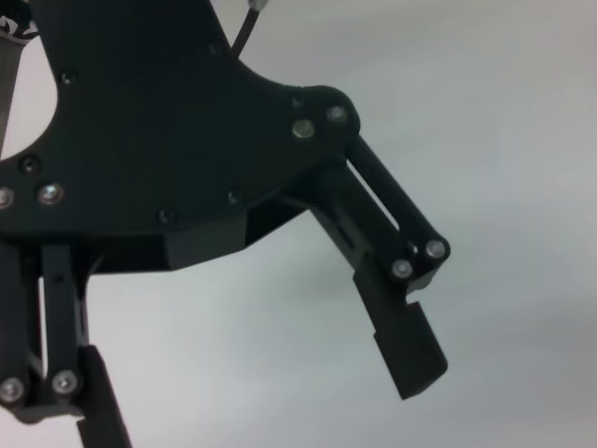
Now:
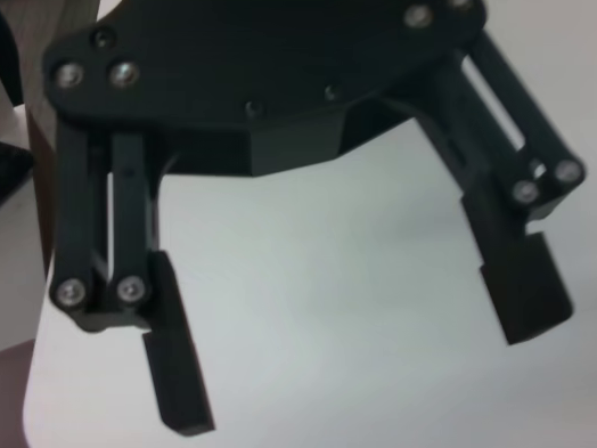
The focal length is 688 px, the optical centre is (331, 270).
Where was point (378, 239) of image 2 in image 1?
[282, 285]
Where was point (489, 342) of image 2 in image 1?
[380, 377]
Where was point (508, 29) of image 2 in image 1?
[400, 87]
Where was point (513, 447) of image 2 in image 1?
out of view
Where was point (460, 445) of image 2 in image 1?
out of view
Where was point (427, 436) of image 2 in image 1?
out of view
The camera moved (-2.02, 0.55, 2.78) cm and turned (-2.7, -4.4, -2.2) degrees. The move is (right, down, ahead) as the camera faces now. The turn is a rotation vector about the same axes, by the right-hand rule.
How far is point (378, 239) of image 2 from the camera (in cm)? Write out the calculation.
Match in image 1: (282, 285)
Lens distortion: small
With the camera's turn undone = (282, 285) rotated by (2.7, 4.4, 2.2) degrees = (335, 252)
Shift in x = 335 - 378 = -43 px
Pixels from centre = 335 - 331 = 4 px
Depth = (focal length × move right - pixels from centre × move ahead) / shift = (688 × (-2.02) - 4 × 2.78) / (-43) = (-1389.76 - 11.12) / (-43) = -1400.88 / (-43) = 32.6 cm
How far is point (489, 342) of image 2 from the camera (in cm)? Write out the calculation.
Match in image 1: (380, 377)
Lens distortion: small
With the camera's turn undone = (380, 377) rotated by (2.7, 4.4, 2.2) degrees = (429, 348)
Shift in x = 429 - 489 = -60 px
Pixels from centre = 429 - 331 = 98 px
Depth = (focal length × move right - pixels from centre × move ahead) / shift = (688 × (-2.02) - 98 × 2.78) / (-60) = (-1389.76 - 272.44) / (-60) = -1662.2 / (-60) = 27.7 cm
